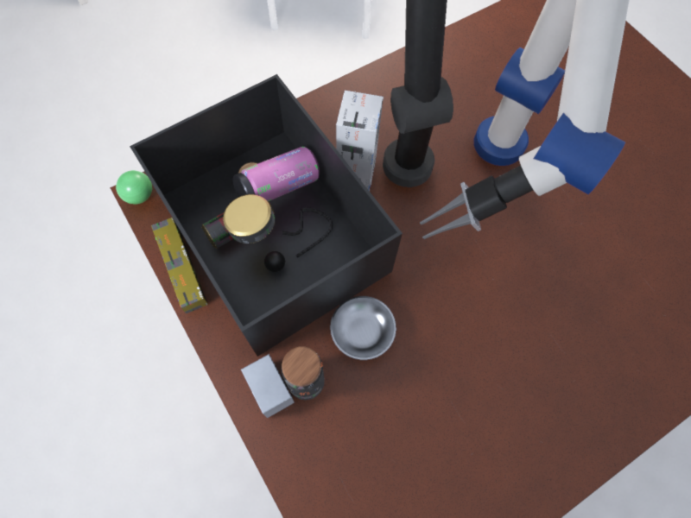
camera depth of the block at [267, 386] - 85.6 cm
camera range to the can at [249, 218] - 89.4 cm
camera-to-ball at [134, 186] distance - 100.4 cm
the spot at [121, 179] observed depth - 100.7 cm
